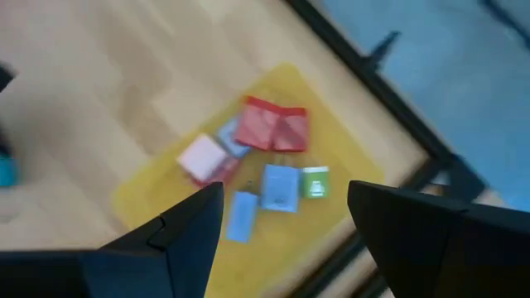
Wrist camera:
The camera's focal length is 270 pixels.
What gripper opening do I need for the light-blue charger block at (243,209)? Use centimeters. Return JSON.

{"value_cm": 3.0}

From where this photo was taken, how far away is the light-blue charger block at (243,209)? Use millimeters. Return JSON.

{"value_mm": 316}

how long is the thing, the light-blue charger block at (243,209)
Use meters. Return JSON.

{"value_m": 0.057}

